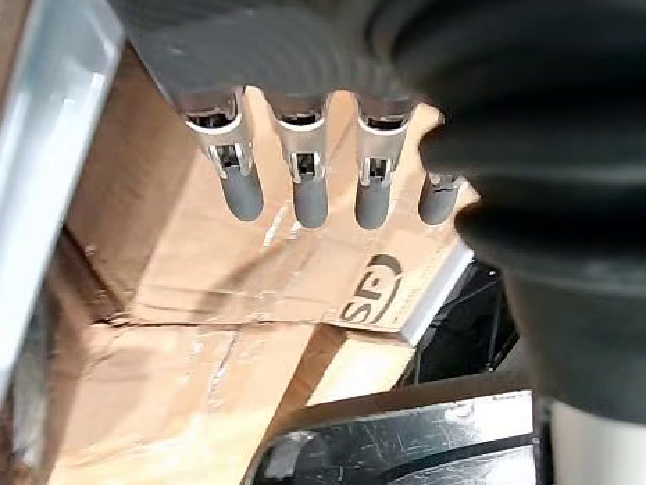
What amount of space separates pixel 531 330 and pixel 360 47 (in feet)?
0.170

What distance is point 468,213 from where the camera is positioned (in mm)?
70

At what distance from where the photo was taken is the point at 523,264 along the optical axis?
2.21 inches

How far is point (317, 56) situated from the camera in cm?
7.5

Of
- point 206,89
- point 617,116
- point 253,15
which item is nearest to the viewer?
point 617,116

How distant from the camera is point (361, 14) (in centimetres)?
6.2

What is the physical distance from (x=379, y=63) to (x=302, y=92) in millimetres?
22

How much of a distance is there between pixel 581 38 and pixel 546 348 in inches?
1.57

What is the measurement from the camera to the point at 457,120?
6.1 centimetres

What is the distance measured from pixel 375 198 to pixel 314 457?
4.68 inches

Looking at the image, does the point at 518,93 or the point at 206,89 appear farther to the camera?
the point at 206,89

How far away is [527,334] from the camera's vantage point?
64 millimetres

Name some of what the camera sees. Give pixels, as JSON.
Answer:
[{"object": "cardboard", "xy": [177, 353]}]

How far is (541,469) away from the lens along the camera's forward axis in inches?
2.88

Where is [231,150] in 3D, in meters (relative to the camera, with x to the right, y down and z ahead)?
(-0.029, -0.029, 0.143)

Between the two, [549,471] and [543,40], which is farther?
[549,471]

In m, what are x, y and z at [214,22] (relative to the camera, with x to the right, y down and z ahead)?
(-0.017, -0.034, 0.072)

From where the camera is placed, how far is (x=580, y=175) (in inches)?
1.80
